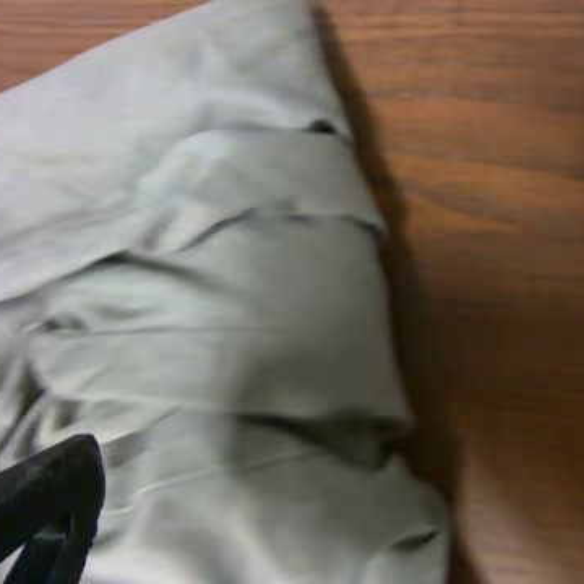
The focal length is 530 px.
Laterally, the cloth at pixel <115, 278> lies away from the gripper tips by 9.2 cm to the left.
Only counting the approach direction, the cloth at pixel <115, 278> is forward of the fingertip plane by 10.7 cm.
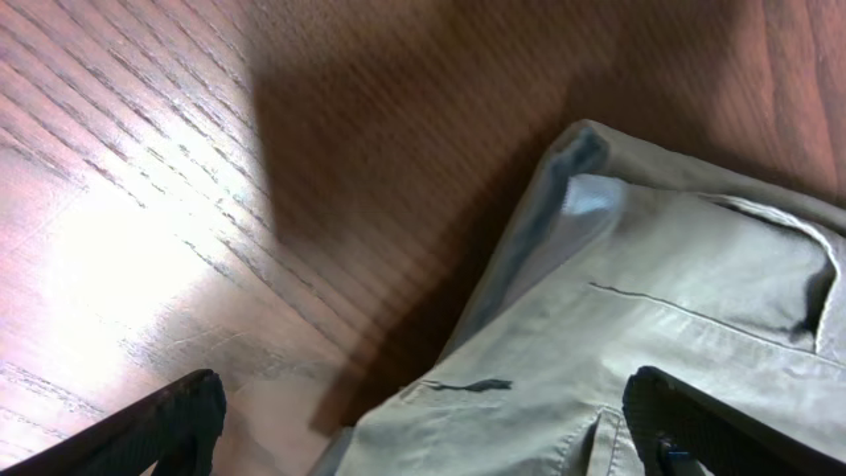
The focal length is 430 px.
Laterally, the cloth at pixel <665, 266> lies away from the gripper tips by 10.1 cm to the right.
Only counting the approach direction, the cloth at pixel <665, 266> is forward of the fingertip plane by 8.5 cm.
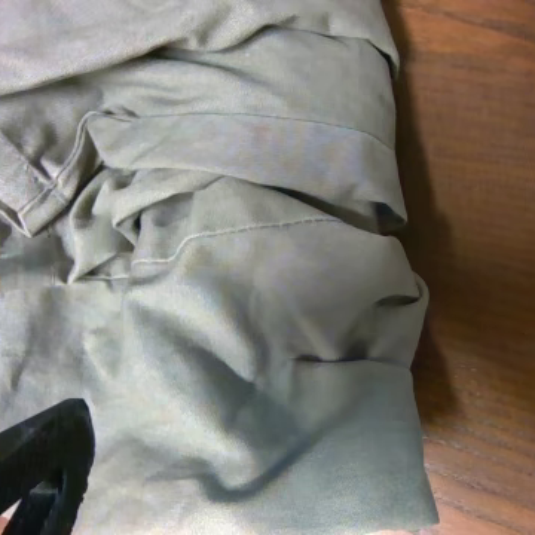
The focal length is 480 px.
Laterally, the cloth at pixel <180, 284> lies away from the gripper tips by 5.0 cm to the left.
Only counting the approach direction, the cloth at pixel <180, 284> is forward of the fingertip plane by 7.0 cm.
